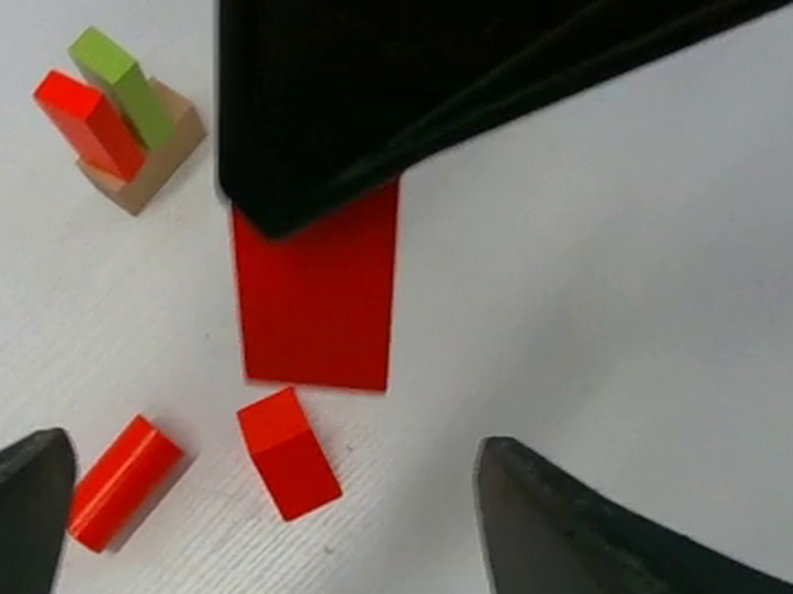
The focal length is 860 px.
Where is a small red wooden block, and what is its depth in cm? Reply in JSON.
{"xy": [293, 464], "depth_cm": 31.5}
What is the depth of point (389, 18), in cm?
9.2
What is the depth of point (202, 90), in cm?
38.1
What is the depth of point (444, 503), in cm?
32.1
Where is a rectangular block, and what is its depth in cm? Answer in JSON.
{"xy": [99, 57], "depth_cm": 30.4}
